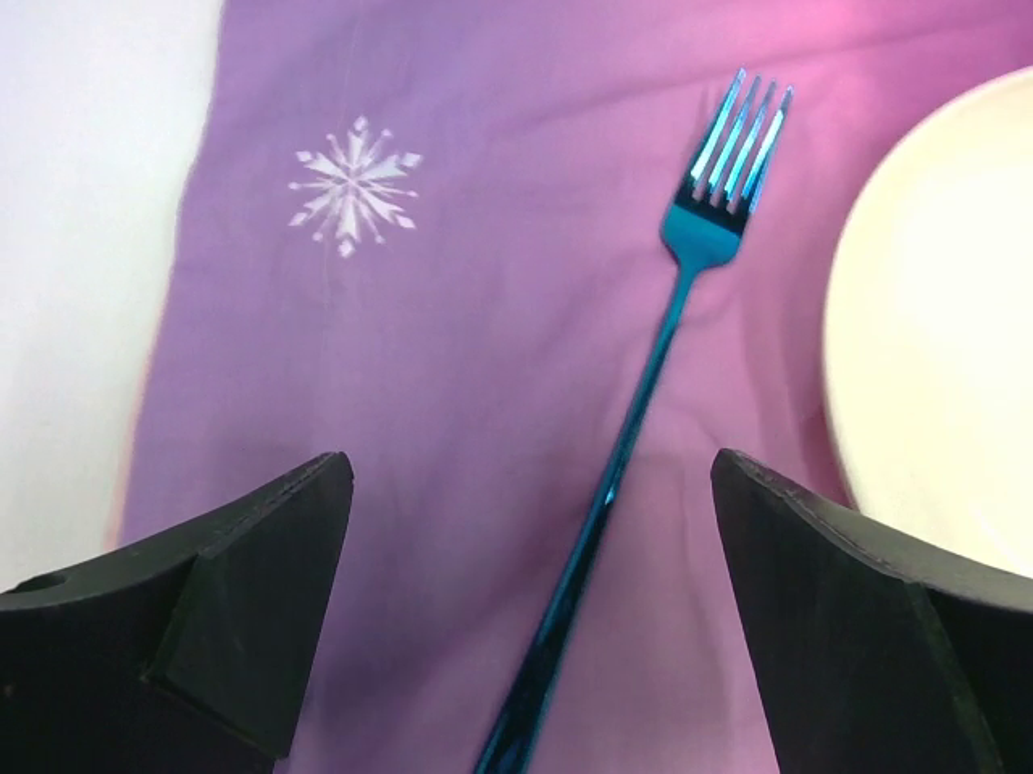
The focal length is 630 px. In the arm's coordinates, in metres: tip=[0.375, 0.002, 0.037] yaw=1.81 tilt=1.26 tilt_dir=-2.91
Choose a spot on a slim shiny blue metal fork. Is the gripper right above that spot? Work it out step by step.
Slim shiny blue metal fork: at (712, 208)
Going straight down, the gripper lands at: (528, 481)
Offset right in the picture: about 0.053 m
Offset up in the picture: about 0.080 m
Picture right, in the arm's axes = (cos(yaw), sin(yaw)) = (cos(1.81), sin(1.81)) = (-0.237, 0.972)
Picture up, in the arm's axes = (-sin(yaw), cos(yaw)) = (-0.972, -0.237)
Move = offset right * picture right + offset up * picture up = 0.053 * (-0.237, 0.972) + 0.080 * (-0.972, -0.237) = (-0.090, 0.033) m
Target = tip + move = (0.375, 0.002) + (-0.090, 0.033) = (0.285, 0.035) m
Distance to move = sqrt((-0.090)^2 + 0.033^2) = 0.096 m
Lined up (within 0.02 m)? 0.096 >= 0.02, so no
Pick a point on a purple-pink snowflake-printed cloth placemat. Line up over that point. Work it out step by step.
Purple-pink snowflake-printed cloth placemat: at (425, 273)
Going straight down, the gripper lands at: (528, 481)
Offset right in the picture: about -0.030 m
Offset up in the picture: about 0.060 m
Picture right, in the arm's axes = (cos(yaw), sin(yaw)) = (cos(1.81), sin(1.81)) = (-0.237, 0.972)
Picture up, in the arm's axes = (-sin(yaw), cos(yaw)) = (-0.972, -0.237)
Move = offset right * picture right + offset up * picture up = -0.030 * (-0.237, 0.972) + 0.060 * (-0.972, -0.237) = (-0.051, -0.043) m
Target = tip + move = (0.375, 0.002) + (-0.051, -0.043) = (0.324, -0.041) m
Distance to move = sqrt((-0.051)^2 + (-0.043)^2) = 0.067 m
Lined up before the move (within 0.02 m)? 0.067 >= 0.02, so no
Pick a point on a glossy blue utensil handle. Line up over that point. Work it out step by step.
Glossy blue utensil handle: at (533, 686)
Going straight down, the gripper lands at: (528, 481)
Offset right in the picture: about 0.001 m
Offset up in the picture: about -0.048 m
Picture right, in the arm's axes = (cos(yaw), sin(yaw)) = (cos(1.81), sin(1.81)) = (-0.237, 0.972)
Picture up, in the arm's axes = (-sin(yaw), cos(yaw)) = (-0.972, -0.237)
Move = offset right * picture right + offset up * picture up = 0.001 * (-0.237, 0.972) + (-0.048) * (-0.972, -0.237) = (0.046, 0.012) m
Target = tip + move = (0.375, 0.002) + (0.046, 0.012) = (0.421, 0.014) m
Distance to move = sqrt(0.046^2 + 0.012^2) = 0.048 m
Lined up before the move (within 0.02 m)? 0.048 >= 0.02, so no
